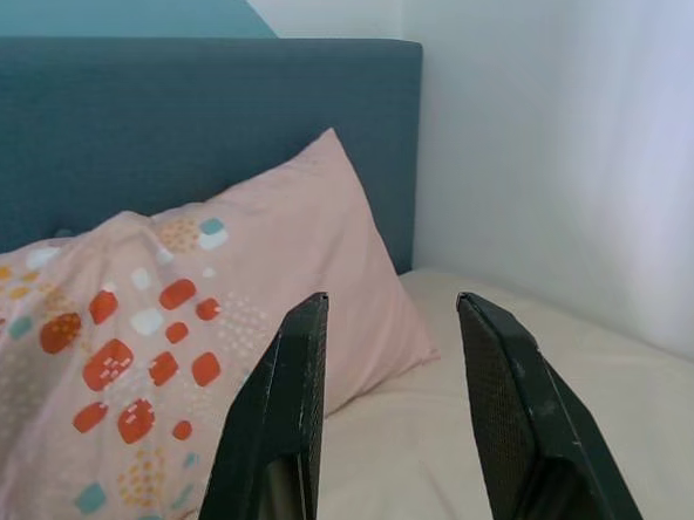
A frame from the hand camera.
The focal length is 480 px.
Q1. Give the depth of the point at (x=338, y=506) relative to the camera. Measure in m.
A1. 0.536 meters

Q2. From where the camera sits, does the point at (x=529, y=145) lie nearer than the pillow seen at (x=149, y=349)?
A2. nope

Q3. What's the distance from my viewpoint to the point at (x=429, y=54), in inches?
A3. 34.6 inches

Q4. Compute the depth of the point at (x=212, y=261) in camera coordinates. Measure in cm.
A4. 52.4 centimeters

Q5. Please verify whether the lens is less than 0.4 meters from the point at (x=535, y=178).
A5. nope

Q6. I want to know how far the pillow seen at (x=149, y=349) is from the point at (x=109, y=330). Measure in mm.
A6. 41 millimeters

